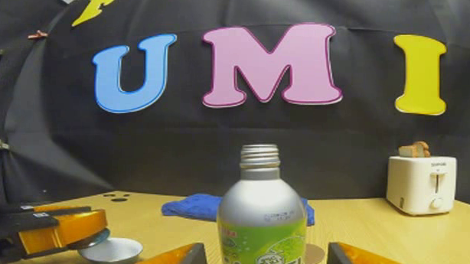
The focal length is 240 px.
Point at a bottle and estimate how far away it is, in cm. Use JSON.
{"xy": [260, 210], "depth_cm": 17.4}
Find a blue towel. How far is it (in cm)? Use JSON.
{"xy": [199, 206], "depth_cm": 55.7}
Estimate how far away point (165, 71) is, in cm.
66.2
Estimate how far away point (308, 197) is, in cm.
69.5
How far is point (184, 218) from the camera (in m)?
0.53
